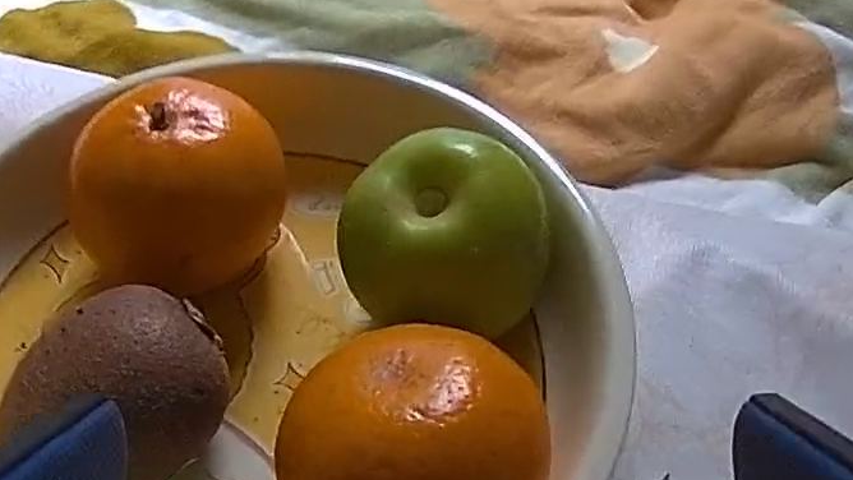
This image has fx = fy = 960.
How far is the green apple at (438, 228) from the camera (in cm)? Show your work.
Physical size ≈ 5.1 cm
Opposite edges: (340, 216), (549, 243)
Size in pixels = √((549 − 340)² + (243 − 216)²) = 211 px
Depth = focal length × physical size / size in pixels = 960 × 5.1 / 211 = 23.2 cm
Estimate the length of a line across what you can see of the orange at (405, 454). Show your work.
Physical size ≈ 5.8 cm
Opposite edges: (275, 454), (549, 454)
Size in pixels = 549 − 275 = 274 px
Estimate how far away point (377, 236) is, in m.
0.226
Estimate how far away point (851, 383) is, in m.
0.238
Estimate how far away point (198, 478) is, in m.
0.226
